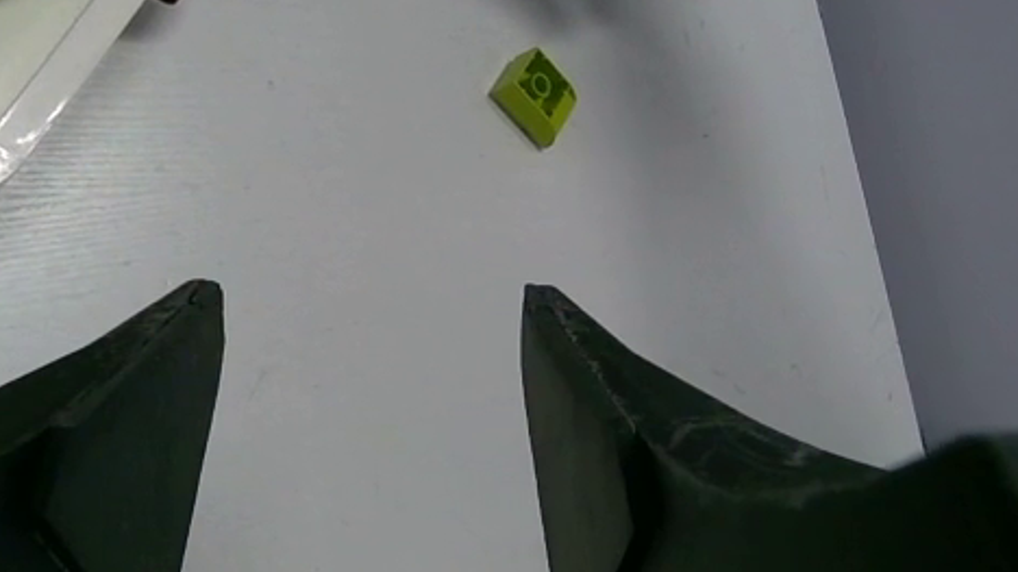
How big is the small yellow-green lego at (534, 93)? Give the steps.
True size ≈ 4.6 cm
Edges: (507, 66), (564, 123)
Apparent size = sqrt((564 - 507)^2 + (123 - 66)^2) = 81 px
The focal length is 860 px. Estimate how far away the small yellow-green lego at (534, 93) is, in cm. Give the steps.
Distance = focal length * true size / apparent size = 860 * 4.6 / 81 = 48.8 cm
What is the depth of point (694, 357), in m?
0.54
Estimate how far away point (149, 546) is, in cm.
10.8
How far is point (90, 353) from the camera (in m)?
0.11
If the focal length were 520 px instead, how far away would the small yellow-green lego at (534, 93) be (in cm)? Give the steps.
Distance = focal length * true size / apparent size = 520 * 4.6 / 81 = 29.5 cm
